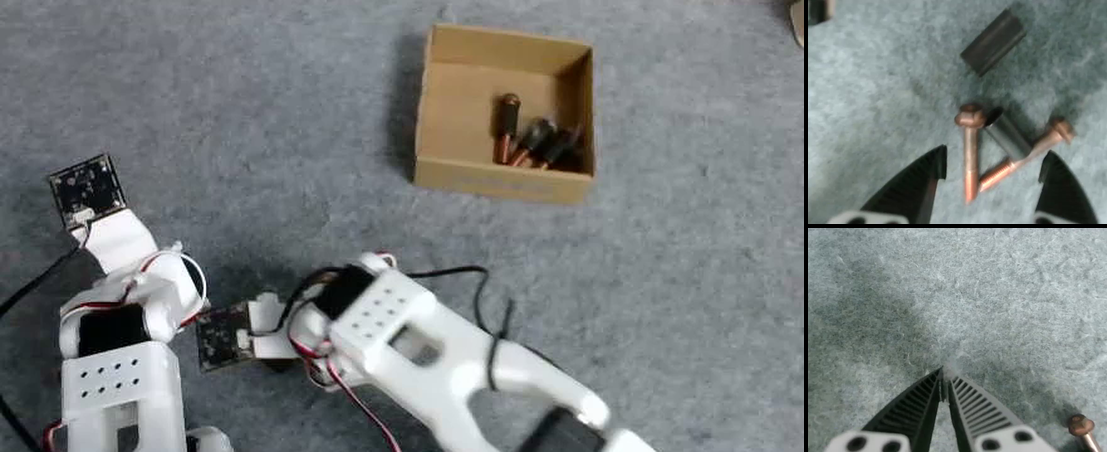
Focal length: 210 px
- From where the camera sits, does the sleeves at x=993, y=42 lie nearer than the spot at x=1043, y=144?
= Yes.
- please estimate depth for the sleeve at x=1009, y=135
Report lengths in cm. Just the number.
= 13.4
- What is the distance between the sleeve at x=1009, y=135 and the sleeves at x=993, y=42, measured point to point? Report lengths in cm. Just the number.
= 5.8
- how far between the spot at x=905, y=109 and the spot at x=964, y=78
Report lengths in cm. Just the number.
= 4.3
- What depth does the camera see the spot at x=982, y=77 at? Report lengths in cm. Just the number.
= 13.4
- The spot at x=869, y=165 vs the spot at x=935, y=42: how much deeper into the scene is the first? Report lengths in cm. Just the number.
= 2.4
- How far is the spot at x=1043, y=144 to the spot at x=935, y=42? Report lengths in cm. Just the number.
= 9.7
